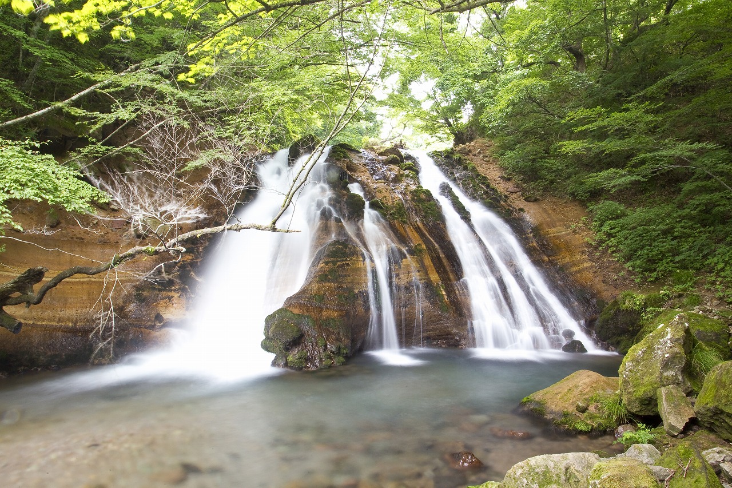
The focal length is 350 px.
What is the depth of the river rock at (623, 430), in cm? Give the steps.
Edge pixels: (614, 435), (635, 427)
Real span: about 26.7 cm
Span in the image = sqrt((635 - 614)^2 + (435 - 427)^2) = 22 px
Distance from the camera = focal length * real span / span in the image = 350 * 26.7 / 22 = 424.8 cm
